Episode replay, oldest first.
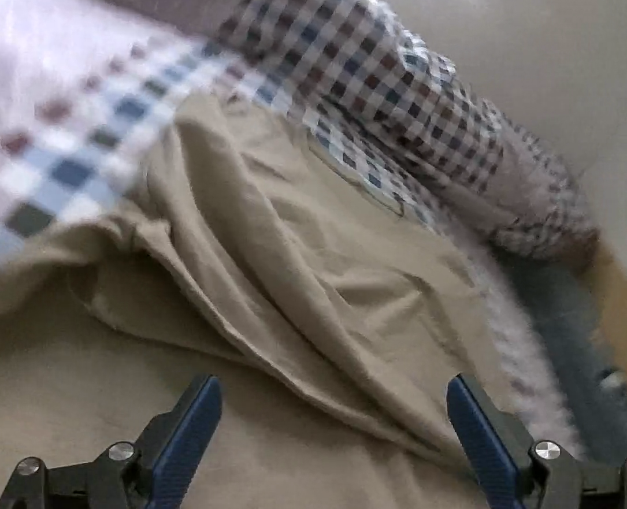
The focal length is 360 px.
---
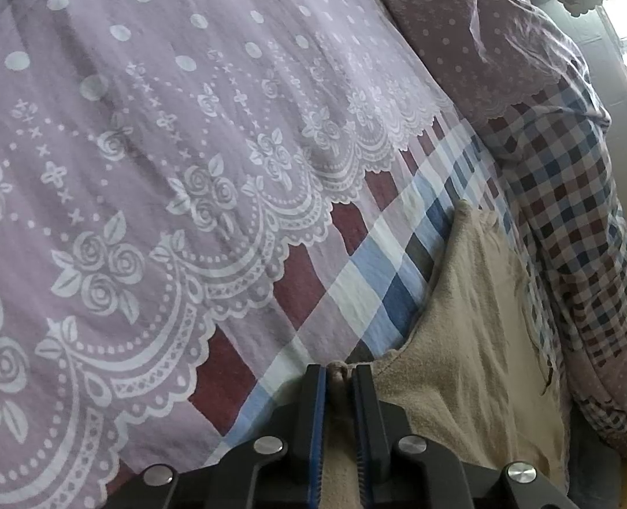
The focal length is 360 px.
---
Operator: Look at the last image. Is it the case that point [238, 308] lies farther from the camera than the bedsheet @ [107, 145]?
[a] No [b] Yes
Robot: b
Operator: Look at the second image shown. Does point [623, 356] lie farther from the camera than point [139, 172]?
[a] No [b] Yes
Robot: b
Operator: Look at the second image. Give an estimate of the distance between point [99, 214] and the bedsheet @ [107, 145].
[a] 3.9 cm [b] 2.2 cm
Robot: b
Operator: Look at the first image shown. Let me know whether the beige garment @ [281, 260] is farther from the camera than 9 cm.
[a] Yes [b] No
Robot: a
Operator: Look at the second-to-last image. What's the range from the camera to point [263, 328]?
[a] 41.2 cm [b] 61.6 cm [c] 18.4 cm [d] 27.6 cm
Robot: c
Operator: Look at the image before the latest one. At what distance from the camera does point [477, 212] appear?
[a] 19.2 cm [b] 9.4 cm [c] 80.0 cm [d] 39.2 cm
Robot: c
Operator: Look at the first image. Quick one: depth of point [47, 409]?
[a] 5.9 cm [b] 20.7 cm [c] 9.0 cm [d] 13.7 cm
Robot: c
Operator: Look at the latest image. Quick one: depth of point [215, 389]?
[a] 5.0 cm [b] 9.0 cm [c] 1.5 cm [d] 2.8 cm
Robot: b
